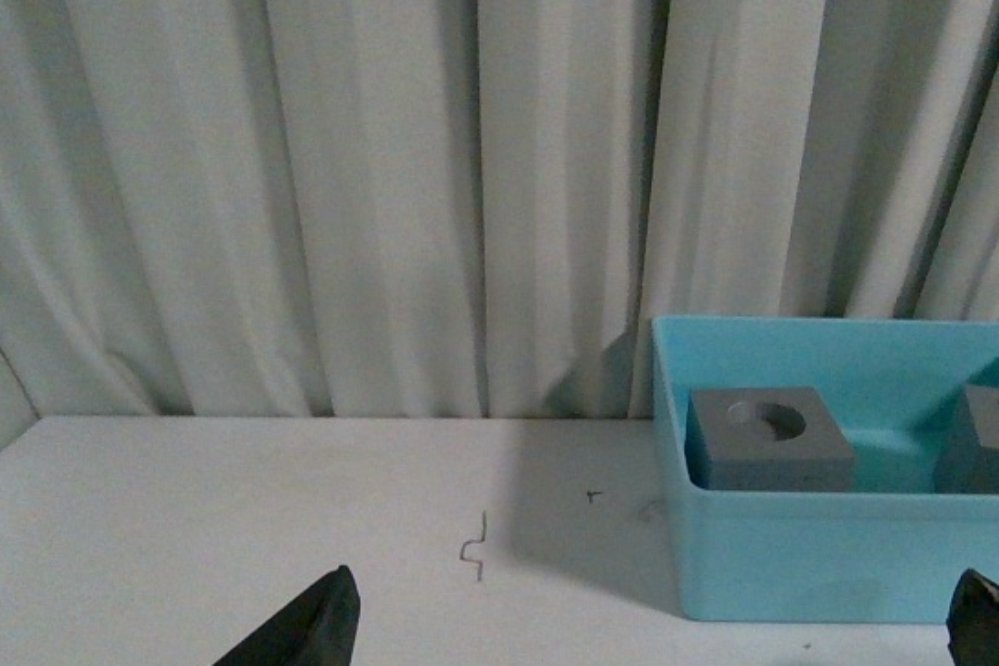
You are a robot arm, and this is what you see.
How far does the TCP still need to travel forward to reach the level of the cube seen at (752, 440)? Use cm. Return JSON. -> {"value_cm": 31.3}
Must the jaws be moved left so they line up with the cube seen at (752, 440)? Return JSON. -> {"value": false}
